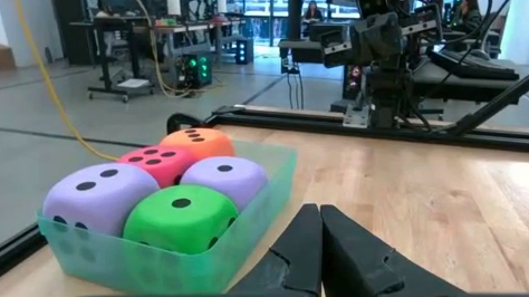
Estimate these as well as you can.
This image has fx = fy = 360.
**Question:** Given a maximum jaw aperture of 4 centimeters, is the green die near (179, 221) narrow enough to be grasped between the jaws?
**Answer:** no

**Question:** Which way along the image's horizontal axis does the purple die near (231, 174) need to go to meet the translucent green tray near (137, 268)? Reply with left or right.
**Answer:** left

**Question:** For moving the green die near (179, 221) to the translucent green tray near (137, 268), state the direction in the image: up or down.
**Answer:** down

**Question:** Which way in the image, up or down, should the robot move the green die near (179, 221) to put it at the purple die near (231, 174)?
**Answer:** up

**Question:** In the camera's frame, what displacement brings the red die near (164, 161) to where the purple die near (231, 174) is? Give left/right, up/down and forward/back. In cm, please. Use signs: + is right and up and forward.
**Answer:** [+7.6, -1.3, -1.9]

